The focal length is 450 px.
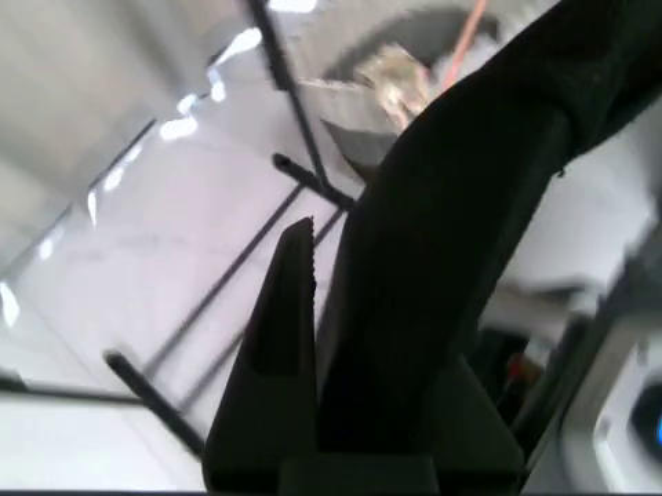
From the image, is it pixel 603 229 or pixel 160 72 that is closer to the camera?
pixel 603 229

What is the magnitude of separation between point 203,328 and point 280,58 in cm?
71.0

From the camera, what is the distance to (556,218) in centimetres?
114.4

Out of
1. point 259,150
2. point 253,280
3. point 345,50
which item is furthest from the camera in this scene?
point 259,150

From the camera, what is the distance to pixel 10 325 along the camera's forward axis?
1229mm

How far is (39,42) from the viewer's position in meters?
0.987

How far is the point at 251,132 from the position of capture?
1377mm

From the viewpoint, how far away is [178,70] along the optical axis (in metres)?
1.311

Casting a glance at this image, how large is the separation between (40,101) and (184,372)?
0.784m

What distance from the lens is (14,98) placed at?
1021mm

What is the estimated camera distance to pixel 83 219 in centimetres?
133.0

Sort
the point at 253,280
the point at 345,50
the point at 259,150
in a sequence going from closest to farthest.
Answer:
the point at 345,50 < the point at 253,280 < the point at 259,150

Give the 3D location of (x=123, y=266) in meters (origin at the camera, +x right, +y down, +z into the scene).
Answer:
(-0.606, 0.054, 1.262)

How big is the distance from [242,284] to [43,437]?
2.141ft

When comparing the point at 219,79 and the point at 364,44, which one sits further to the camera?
the point at 219,79

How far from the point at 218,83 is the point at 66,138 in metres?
0.493

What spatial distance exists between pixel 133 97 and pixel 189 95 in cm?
17.7

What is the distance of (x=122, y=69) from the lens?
1191 millimetres

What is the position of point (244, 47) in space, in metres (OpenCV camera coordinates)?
(-0.287, -0.669, 1.468)

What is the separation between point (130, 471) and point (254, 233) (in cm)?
67.8

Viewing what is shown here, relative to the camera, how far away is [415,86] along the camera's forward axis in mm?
768

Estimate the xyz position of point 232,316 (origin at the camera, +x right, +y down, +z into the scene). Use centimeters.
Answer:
(-26.0, 18.0, 116.3)

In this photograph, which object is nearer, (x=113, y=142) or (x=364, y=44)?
(x=364, y=44)
